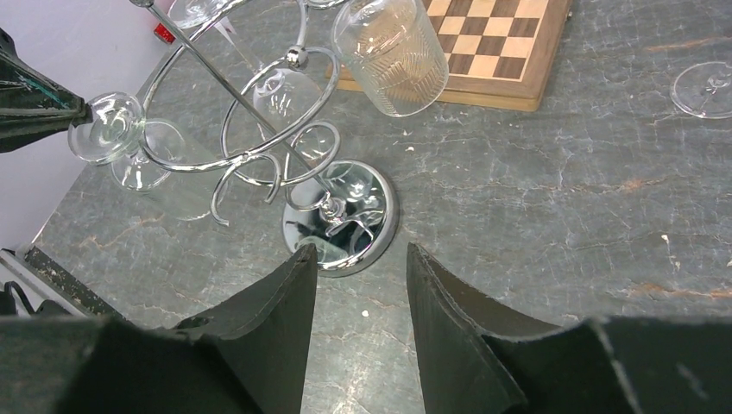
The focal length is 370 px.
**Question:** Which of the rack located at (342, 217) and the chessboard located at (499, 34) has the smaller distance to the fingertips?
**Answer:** the rack

